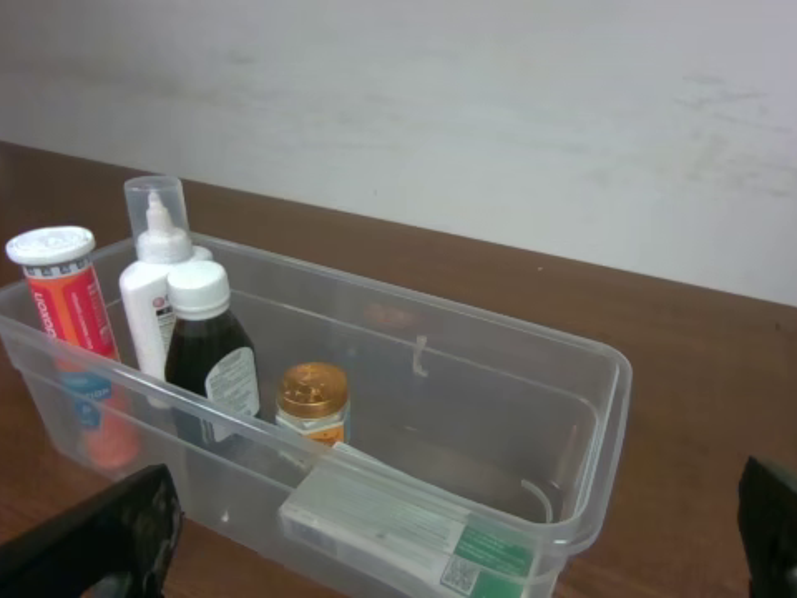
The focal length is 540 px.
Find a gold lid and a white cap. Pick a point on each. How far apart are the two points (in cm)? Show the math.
Gold lid: pixel (312, 396), depth ≈ 30.6 cm
White cap: pixel (198, 281), depth ≈ 28.1 cm
Gap across the image ≈ 8.4 cm
Depth gap = 30.6 - 28.1 = 2.5 cm
Distance = √(gap across the image² + depth gap²) = √(8.4² + 2.5²) = 8.8 cm
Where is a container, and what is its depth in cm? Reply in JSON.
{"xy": [488, 404], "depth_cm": 30.9}
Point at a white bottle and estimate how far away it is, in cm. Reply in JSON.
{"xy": [153, 191], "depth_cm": 30.4}
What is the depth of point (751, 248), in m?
0.552
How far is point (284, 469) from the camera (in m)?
0.228
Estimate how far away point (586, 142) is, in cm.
56.5
